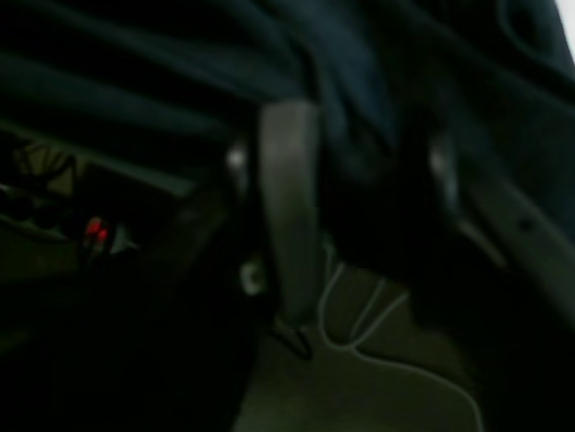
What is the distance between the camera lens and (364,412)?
0.849m

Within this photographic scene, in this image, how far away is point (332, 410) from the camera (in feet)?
2.801

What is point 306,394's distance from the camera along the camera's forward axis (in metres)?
0.859

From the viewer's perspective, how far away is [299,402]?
0.859m

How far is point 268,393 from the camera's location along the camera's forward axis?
34.01 inches

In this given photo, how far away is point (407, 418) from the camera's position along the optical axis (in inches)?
33.06
